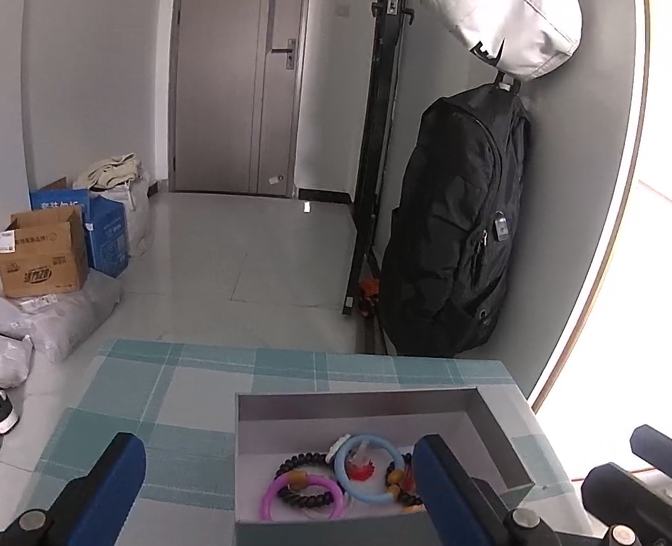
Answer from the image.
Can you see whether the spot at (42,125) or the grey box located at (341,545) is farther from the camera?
the spot at (42,125)
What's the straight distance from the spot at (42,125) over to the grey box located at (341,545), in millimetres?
1565 millimetres
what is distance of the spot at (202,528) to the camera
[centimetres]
19 centimetres
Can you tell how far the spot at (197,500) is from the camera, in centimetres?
21 centimetres
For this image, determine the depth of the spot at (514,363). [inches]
21 inches
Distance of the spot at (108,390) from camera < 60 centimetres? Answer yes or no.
yes
